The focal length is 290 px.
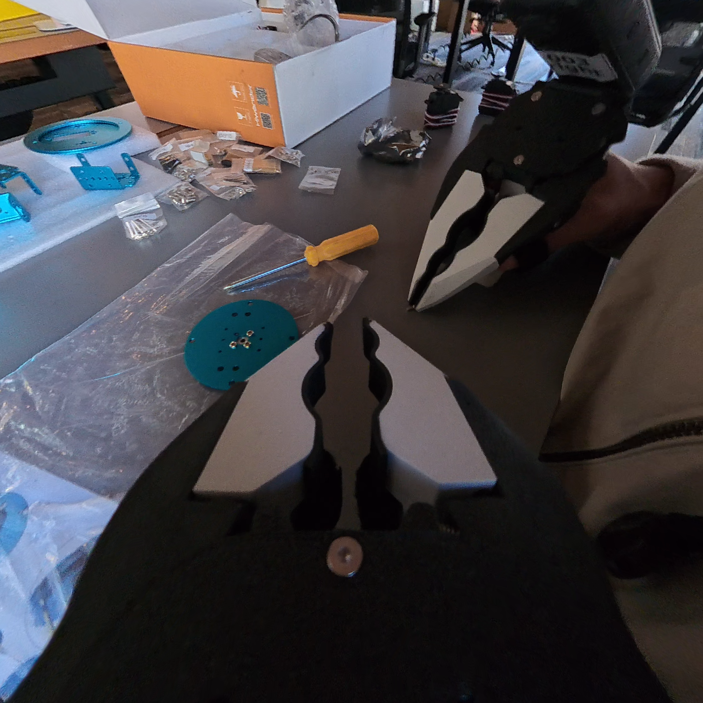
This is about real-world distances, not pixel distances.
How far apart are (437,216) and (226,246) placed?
194mm

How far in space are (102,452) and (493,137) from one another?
320 millimetres

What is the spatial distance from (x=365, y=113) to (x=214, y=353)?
487mm

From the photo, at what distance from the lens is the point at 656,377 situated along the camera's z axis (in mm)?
145

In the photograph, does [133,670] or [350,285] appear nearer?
[133,670]

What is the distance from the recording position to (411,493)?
2.70 inches

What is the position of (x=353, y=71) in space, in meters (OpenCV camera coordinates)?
(0.004, -0.426, 0.449)

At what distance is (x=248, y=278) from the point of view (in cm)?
25.2

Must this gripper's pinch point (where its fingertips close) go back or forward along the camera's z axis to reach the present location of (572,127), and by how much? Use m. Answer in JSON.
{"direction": "forward", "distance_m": 0.022}

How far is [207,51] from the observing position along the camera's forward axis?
0.496 meters

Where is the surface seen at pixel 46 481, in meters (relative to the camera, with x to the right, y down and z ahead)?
(-0.170, 0.072, 0.164)

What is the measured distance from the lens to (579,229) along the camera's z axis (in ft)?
0.706

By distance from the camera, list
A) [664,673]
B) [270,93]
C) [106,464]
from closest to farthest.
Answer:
1. [664,673]
2. [106,464]
3. [270,93]

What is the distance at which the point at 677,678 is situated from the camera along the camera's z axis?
99 millimetres

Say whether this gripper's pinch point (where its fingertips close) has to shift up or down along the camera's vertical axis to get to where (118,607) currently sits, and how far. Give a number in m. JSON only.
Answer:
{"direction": "down", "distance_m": 0.055}

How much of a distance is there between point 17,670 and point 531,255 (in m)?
0.349

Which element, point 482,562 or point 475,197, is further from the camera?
point 475,197

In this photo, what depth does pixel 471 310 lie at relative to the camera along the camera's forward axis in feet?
0.773

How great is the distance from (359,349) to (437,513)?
15.9 centimetres

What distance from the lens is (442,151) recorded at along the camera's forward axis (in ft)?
1.305

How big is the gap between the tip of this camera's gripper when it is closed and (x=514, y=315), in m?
0.152

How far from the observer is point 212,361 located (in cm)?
20.3

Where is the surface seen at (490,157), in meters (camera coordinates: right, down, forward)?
(0.096, -0.134, 0.204)

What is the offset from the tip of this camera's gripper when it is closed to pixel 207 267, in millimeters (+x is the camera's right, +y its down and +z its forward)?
(-129, -61, 112)

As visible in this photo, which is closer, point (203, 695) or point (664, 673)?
point (203, 695)

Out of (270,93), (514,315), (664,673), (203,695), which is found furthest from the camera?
(270,93)

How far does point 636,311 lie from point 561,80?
0.147 meters
